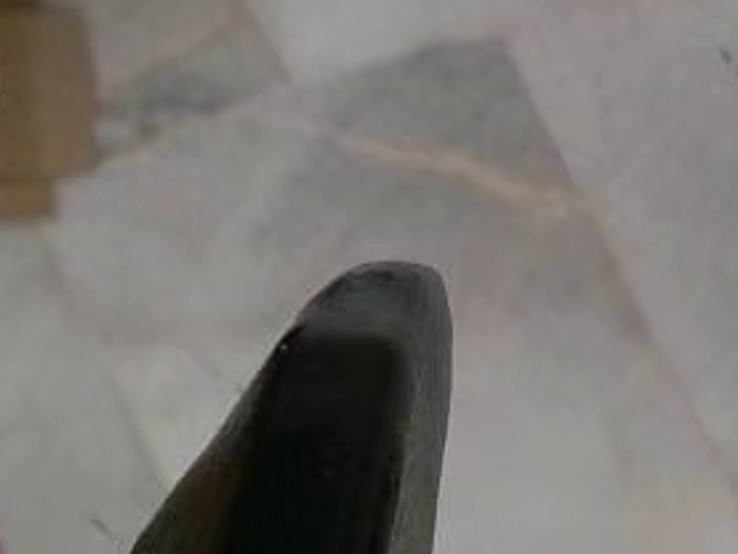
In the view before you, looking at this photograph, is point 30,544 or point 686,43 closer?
point 686,43

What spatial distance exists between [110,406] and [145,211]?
13.1 cm

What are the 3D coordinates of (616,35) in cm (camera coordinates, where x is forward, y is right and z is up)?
(60.4, 14.2, 13.9)

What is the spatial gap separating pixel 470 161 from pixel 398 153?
4.5 cm

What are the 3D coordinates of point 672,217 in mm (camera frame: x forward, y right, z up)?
(605, 174, 34)

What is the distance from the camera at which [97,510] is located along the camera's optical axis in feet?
2.487

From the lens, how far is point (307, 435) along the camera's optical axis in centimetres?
6.8

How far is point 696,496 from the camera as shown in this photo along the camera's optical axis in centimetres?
62.0

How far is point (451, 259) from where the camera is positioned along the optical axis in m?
0.650

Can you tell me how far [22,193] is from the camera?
73.5 cm

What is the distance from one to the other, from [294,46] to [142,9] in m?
0.104

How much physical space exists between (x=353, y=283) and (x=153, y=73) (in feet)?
2.093

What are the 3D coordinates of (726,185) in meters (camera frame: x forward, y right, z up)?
(0.593, 0.202, 0.052)

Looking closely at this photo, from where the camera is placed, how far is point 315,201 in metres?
0.676

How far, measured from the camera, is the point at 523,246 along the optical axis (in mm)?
635

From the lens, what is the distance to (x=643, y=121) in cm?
60.4

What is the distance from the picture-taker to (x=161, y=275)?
2.354ft

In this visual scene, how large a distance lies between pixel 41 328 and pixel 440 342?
2.253ft

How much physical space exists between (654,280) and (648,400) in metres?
0.071
